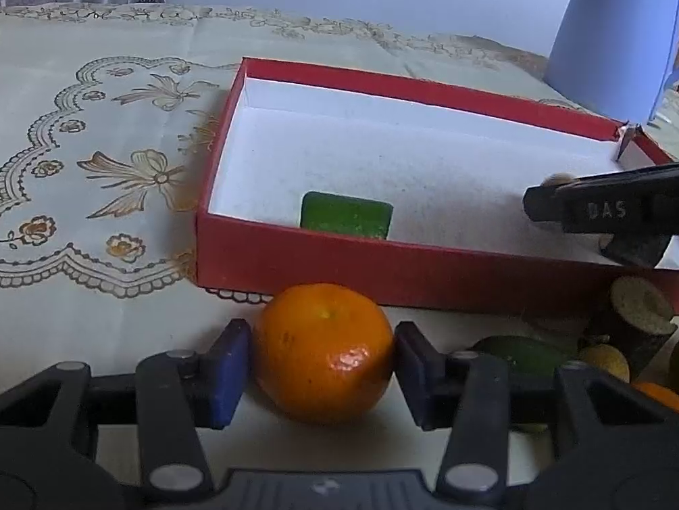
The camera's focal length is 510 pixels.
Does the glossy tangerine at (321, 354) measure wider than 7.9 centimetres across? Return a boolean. false
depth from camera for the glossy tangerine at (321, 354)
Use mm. That's 130 millimetres.
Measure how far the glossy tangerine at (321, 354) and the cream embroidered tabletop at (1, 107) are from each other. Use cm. Somewhere around 29.4 centimetres.
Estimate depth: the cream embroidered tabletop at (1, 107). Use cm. It's 28.9 centimetres away.
